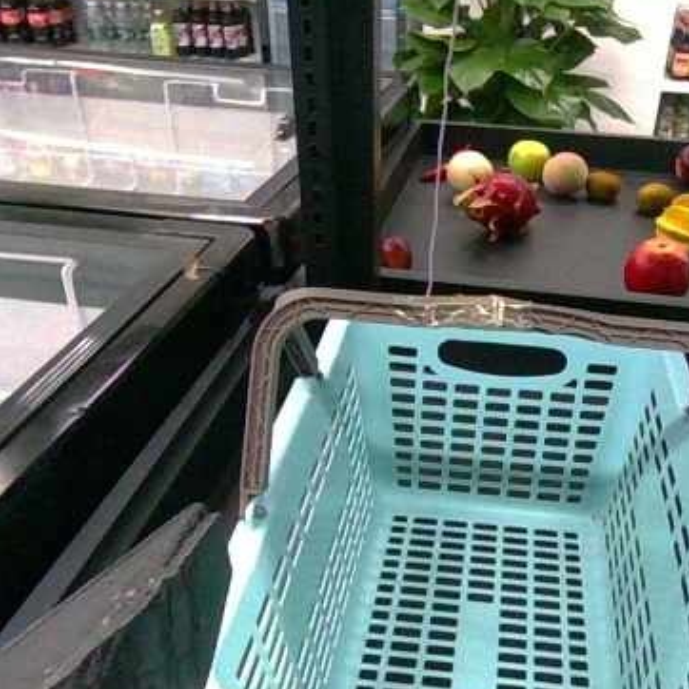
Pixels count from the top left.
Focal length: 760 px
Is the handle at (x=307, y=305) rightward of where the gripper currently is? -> Nope
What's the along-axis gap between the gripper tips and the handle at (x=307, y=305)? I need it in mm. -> Around 303 millimetres
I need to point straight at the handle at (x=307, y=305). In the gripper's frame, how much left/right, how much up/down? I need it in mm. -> 89 millimetres to the left, 104 millimetres down
